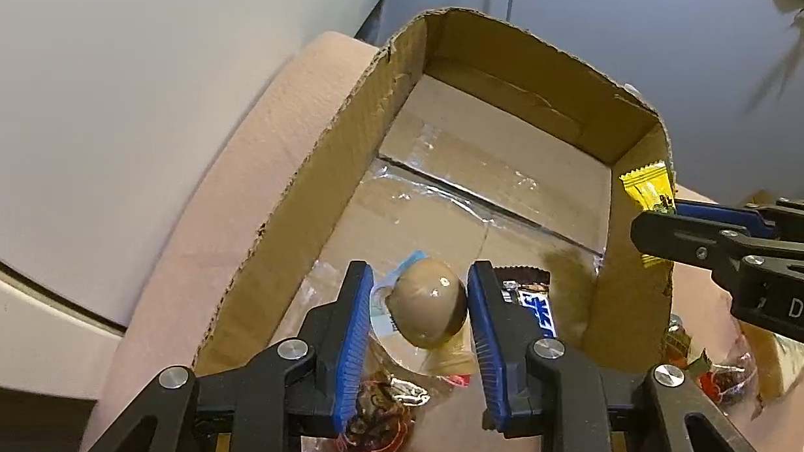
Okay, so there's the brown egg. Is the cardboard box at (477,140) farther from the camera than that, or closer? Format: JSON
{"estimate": "farther"}
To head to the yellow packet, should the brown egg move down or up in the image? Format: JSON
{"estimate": "up"}
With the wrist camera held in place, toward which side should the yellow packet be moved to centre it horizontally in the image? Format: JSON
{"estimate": "left"}
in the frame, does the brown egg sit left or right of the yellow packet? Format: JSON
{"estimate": "left"}
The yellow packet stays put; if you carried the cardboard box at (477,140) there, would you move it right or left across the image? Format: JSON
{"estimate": "right"}
